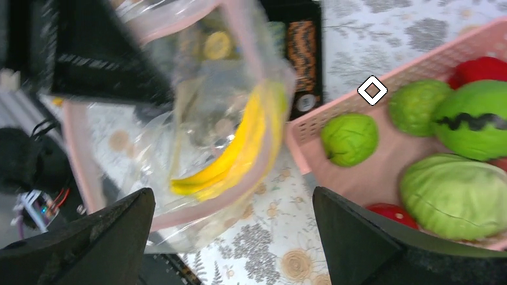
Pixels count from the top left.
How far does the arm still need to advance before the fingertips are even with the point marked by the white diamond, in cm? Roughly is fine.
20 cm
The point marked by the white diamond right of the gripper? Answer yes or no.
Yes
